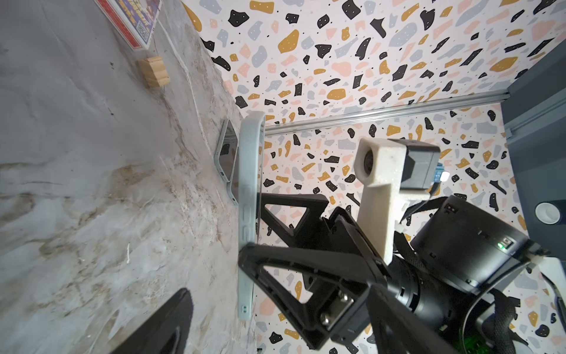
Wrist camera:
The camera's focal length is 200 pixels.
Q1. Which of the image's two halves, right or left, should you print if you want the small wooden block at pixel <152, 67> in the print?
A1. left

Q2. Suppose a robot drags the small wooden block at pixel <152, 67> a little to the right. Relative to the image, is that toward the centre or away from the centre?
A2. toward the centre

